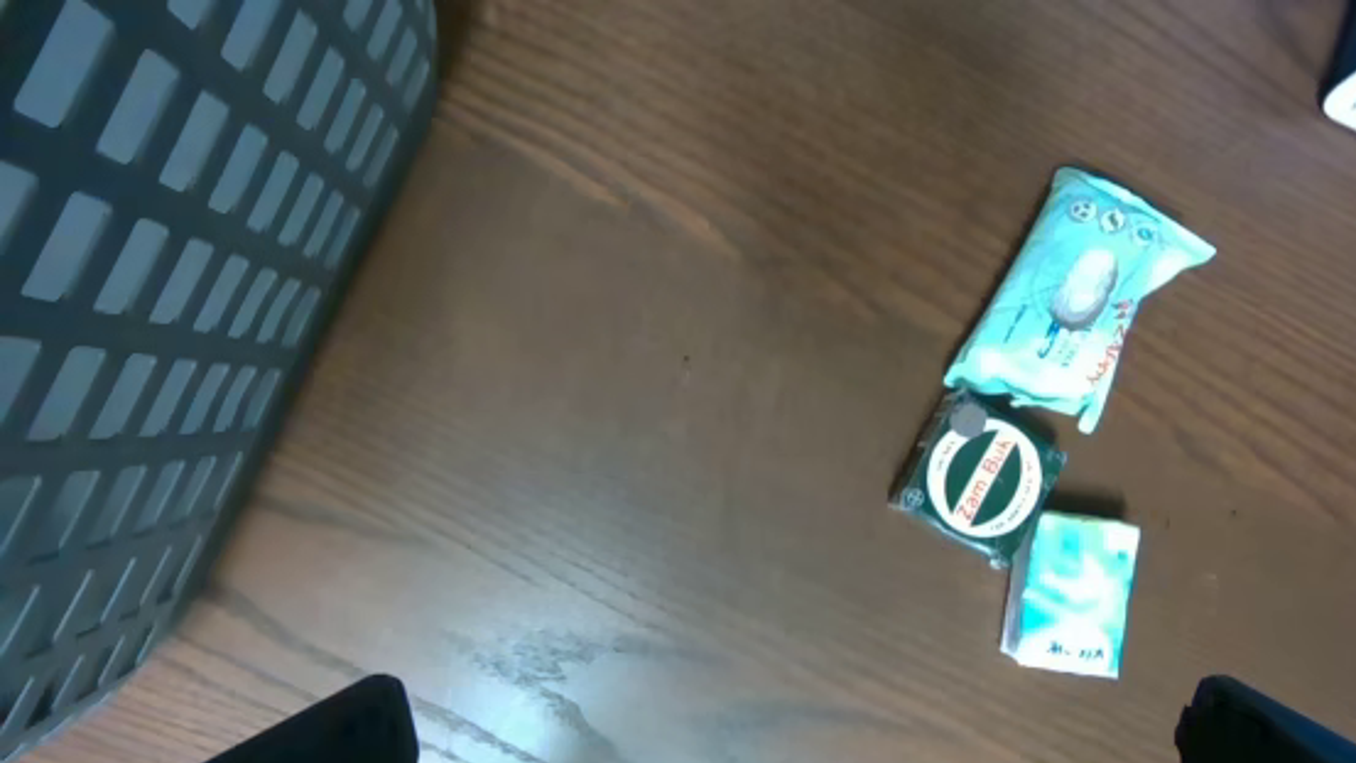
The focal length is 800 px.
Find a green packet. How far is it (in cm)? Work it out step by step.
Pixel: (984, 467)
Edge pixels: (917, 440), (1037, 511)
Size in pixels = sqrt((1037 - 917)^2 + (511 - 440)^2) = 139 px
True size: about 6.7 cm
Depth = focal length * true size / size in pixels = 800 * 6.7 / 139 = 38.6 cm
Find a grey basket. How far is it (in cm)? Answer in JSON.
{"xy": [214, 121], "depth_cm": 21.3}
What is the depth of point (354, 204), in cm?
32.1
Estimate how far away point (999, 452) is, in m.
0.378
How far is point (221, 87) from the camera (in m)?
0.210
